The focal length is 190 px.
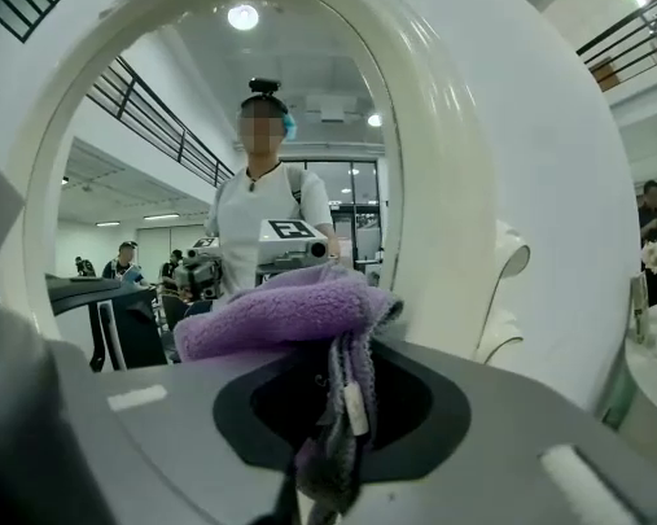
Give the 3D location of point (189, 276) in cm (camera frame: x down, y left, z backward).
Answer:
(4.6, 38.7, -49.7)

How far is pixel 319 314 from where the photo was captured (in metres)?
0.092

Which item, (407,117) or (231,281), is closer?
(407,117)

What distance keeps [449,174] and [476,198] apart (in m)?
0.022

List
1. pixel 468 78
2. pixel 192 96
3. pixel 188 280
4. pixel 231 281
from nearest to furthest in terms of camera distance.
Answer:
1. pixel 468 78
2. pixel 188 280
3. pixel 231 281
4. pixel 192 96

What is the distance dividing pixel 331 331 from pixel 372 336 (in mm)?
22

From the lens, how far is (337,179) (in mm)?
6052

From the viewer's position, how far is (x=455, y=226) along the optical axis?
99 millimetres

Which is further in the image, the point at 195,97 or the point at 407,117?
the point at 195,97

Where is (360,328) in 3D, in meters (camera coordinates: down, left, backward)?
(0.033, -0.015, -0.094)

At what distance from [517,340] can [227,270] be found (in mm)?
691

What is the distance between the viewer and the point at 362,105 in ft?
14.370

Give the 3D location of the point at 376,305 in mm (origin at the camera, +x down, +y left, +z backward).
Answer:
(22, -24, -96)

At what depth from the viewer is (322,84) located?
372.1 cm

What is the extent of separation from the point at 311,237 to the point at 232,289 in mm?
496

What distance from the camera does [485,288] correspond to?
9.5cm

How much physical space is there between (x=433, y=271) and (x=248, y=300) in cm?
10.3

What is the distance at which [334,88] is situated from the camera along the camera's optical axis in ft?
12.583

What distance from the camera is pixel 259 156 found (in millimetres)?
603

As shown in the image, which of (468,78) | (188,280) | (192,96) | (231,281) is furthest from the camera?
(192,96)

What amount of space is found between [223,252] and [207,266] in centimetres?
8.8

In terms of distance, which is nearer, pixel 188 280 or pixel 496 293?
pixel 496 293

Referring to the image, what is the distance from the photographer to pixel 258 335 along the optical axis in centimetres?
9.3
